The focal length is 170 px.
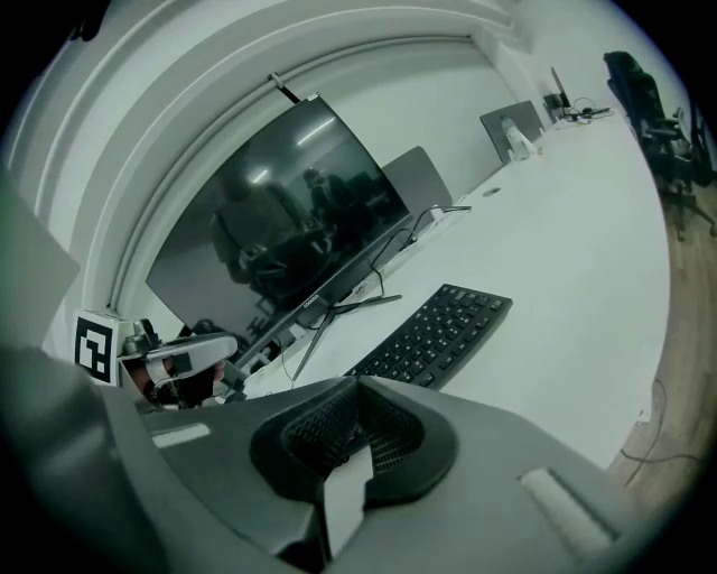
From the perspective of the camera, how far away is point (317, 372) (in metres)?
0.343

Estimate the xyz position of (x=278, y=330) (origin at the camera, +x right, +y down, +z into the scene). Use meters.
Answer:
(-0.202, 0.106, 0.400)

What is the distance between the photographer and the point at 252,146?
0.838ft

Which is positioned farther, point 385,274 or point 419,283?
point 385,274

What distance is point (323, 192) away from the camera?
1.048 feet

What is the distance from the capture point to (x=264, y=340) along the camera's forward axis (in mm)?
401

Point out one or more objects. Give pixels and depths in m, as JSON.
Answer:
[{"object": "keyboard", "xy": [431, 335], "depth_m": 0.208}]

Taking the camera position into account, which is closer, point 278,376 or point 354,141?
point 354,141

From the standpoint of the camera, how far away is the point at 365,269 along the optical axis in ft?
1.710

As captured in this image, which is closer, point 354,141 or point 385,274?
point 354,141

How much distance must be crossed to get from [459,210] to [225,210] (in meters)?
0.667

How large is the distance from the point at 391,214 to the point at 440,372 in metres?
0.327

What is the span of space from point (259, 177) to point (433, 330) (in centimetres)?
41.9

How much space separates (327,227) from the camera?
34.5cm

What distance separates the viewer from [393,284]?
1.389 ft

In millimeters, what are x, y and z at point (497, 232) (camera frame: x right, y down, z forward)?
(292, -116, 287)

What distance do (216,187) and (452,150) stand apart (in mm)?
1017

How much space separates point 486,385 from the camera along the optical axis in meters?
0.134
